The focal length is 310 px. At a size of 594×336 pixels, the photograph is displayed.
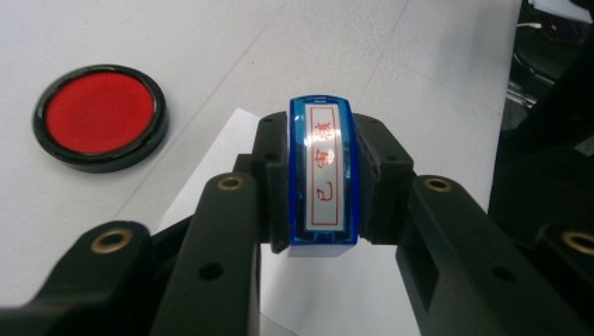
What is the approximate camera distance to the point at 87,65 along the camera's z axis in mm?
198

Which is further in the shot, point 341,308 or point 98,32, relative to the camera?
point 98,32

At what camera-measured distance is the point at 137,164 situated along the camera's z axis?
175 millimetres

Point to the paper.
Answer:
[231, 150]

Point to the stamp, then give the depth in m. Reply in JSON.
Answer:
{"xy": [322, 179], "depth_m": 0.083}

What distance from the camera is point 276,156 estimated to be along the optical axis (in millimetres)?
83

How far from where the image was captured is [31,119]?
16.4 centimetres

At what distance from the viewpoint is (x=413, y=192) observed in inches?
3.00

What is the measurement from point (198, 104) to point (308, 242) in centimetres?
14.5

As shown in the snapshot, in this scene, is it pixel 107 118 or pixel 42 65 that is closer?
pixel 107 118

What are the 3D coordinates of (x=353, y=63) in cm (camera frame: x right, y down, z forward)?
(4.4, -8.2, 23.7)

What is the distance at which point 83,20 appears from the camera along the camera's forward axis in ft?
0.699

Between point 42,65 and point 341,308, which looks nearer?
point 341,308

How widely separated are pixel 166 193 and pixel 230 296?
0.138 meters

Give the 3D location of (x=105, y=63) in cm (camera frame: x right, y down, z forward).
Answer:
(-12.7, -7.0, 20.1)

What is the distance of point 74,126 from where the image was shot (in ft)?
0.548

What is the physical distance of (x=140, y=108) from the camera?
17.8cm

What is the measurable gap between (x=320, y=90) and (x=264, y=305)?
146mm

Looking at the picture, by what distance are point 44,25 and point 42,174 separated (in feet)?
0.372
